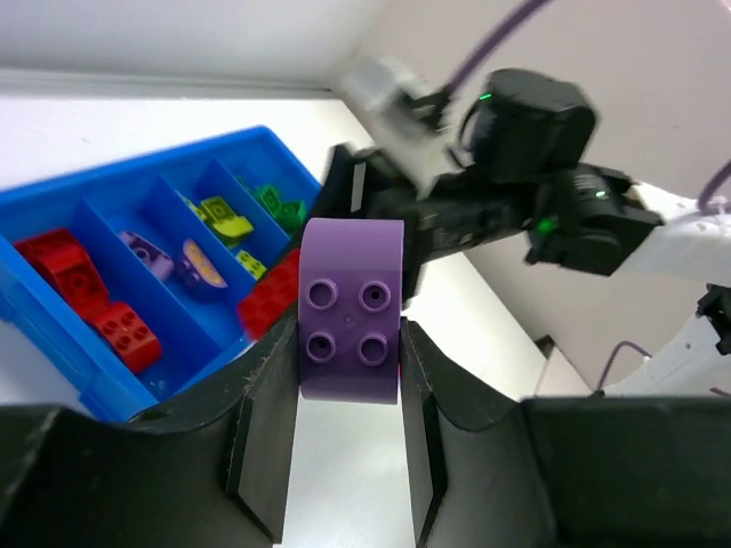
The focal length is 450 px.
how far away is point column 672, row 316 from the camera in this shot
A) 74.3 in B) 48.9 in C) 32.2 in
C

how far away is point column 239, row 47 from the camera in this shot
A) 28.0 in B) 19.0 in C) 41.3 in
A

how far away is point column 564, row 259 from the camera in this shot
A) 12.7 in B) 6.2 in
A

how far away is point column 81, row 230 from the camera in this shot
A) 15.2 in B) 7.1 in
A

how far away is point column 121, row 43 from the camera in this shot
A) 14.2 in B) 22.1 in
B

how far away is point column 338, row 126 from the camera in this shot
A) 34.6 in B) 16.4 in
A

